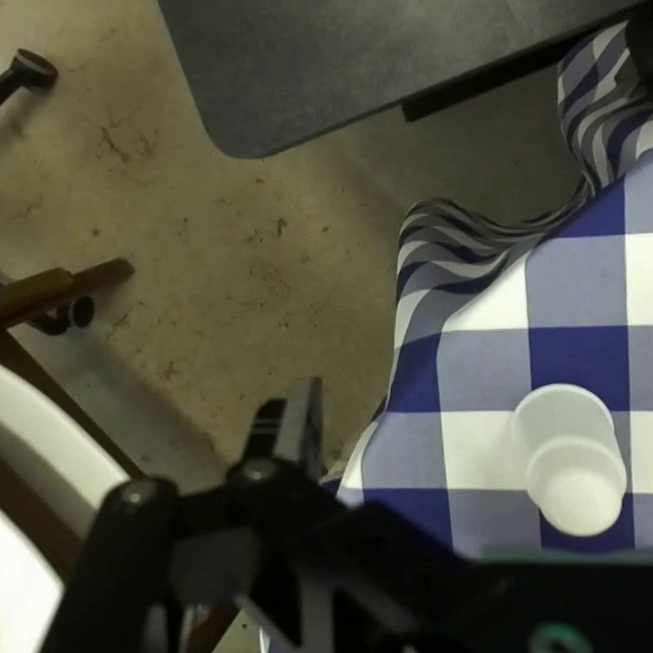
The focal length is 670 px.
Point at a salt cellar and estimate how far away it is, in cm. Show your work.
Position in the image: (575, 482)
Opposite edges: (515, 476), (617, 447)
Size in the image = sqrt((617 - 515)^2 + (476 - 447)^2) = 106 px
Real size: about 4.4 cm
Distance = focal length * real size / size in the image = 670 * 4.4 / 106 = 27.8 cm
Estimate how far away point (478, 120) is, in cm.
124.2
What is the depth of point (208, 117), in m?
0.35
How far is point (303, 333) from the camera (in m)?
1.39
